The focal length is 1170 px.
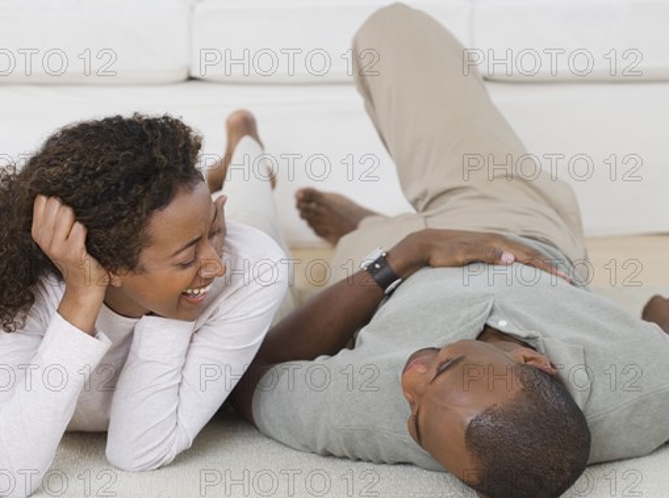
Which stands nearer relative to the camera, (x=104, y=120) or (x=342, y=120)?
(x=104, y=120)

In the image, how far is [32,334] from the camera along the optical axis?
160 cm

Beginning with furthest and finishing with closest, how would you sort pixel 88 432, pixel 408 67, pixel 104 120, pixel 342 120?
pixel 342 120 > pixel 408 67 > pixel 88 432 > pixel 104 120

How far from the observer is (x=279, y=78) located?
277 cm

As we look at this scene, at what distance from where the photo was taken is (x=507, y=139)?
2.20 metres

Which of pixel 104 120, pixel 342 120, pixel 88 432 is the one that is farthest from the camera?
pixel 342 120

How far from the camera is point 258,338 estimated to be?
5.51ft

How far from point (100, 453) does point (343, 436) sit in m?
0.37

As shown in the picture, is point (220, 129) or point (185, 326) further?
point (220, 129)

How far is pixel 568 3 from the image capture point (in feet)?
9.01

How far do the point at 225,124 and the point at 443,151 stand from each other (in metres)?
0.72

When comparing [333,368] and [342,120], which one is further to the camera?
[342,120]

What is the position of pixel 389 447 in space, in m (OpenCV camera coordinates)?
(0.08, 0.28, 1.64)

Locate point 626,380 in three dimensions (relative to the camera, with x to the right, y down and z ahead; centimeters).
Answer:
(40, 18, 159)

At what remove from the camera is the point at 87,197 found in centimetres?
141

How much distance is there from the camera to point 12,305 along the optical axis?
1535 millimetres

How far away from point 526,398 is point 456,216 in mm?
714

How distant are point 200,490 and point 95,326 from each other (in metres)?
0.27

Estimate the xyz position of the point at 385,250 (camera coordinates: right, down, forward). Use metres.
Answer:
(0.09, 0.00, 2.02)

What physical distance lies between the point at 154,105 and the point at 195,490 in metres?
1.38

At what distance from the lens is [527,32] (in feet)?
8.95

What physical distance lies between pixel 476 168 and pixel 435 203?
103 millimetres

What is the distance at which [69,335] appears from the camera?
4.89ft
